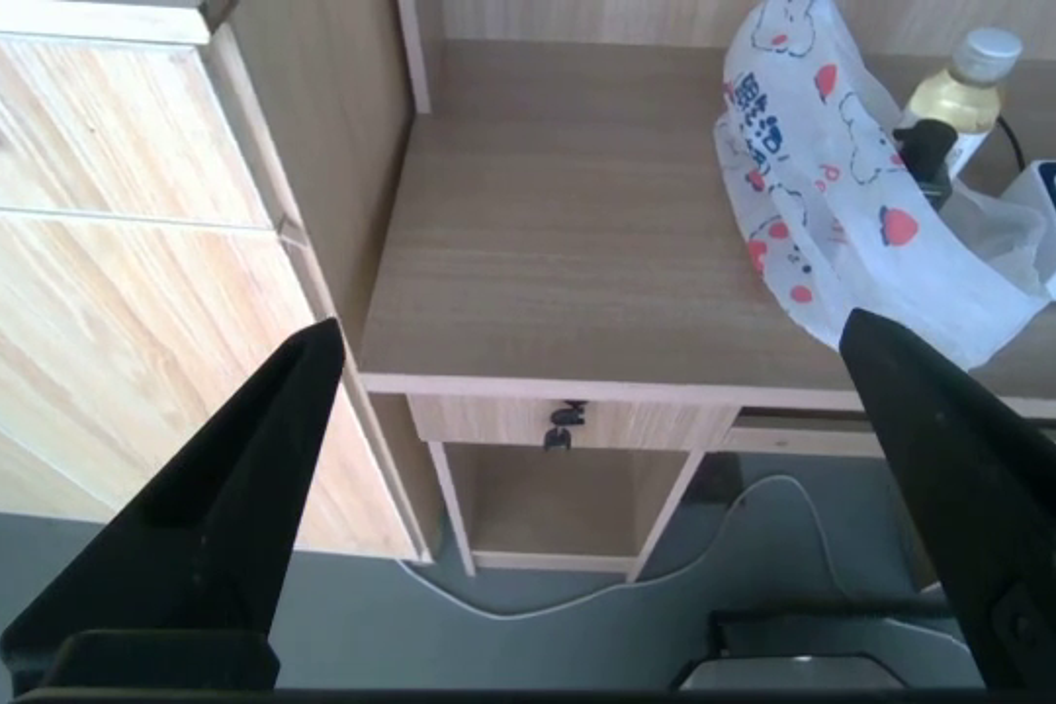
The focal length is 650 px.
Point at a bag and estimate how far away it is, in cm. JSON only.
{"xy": [853, 245], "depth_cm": 48.0}
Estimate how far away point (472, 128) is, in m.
0.673
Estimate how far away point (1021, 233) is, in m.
0.527
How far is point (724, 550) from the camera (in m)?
1.139
